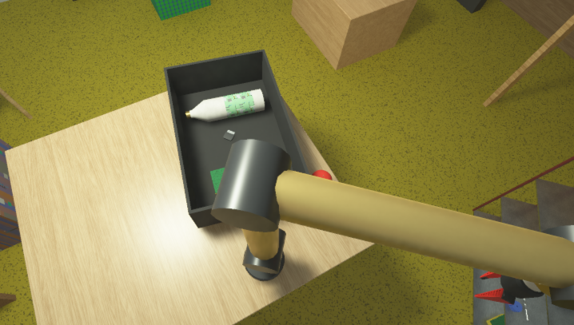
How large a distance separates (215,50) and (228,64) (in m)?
1.449

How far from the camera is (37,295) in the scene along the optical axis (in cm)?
97.9

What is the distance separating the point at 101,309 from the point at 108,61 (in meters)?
2.113

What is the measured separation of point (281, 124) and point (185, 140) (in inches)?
15.26

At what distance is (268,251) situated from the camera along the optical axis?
773mm

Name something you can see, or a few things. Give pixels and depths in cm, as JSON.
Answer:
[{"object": "bottle", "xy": [228, 106], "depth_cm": 124.9}]

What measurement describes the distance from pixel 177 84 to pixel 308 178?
0.994m

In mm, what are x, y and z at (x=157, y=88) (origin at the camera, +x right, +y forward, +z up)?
(-981, 2379, 565)

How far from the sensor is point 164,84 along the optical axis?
2.399m

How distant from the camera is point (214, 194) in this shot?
3.834 ft

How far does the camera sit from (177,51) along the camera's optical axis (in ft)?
8.374

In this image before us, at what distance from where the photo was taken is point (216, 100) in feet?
4.102

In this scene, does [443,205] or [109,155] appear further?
[443,205]

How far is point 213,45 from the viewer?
261.0cm

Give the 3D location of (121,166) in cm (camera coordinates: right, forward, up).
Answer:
(-63.1, 119.2, -1.5)

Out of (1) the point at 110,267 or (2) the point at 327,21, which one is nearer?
(1) the point at 110,267

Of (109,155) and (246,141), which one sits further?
(109,155)

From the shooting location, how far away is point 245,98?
4.144 ft
